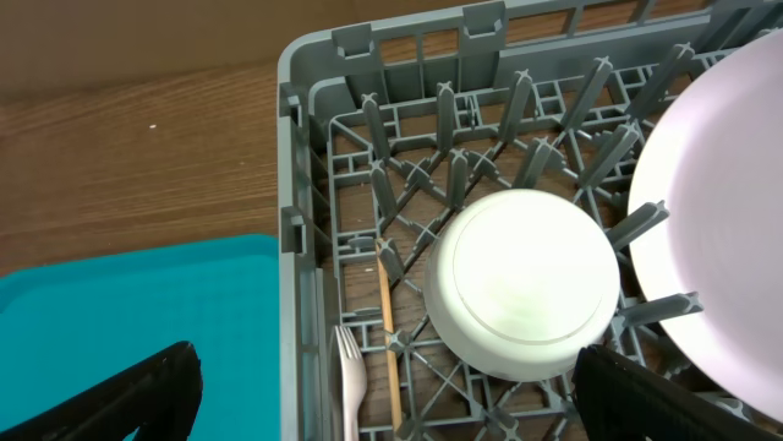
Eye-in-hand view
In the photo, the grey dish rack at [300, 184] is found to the left of the gripper.
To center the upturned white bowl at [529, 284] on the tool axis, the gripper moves 7.5 cm right and 5.0 cm down.
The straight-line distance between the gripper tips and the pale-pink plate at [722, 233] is 24.7 cm.
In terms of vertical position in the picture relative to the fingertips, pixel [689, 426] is further down.
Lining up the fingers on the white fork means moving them 2.5 cm left and 13.5 cm down.
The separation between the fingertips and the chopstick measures 19.9 cm.
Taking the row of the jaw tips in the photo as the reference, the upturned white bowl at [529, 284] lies above it.
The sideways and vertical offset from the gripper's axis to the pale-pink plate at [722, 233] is 20.0 cm right and 3.5 cm down.
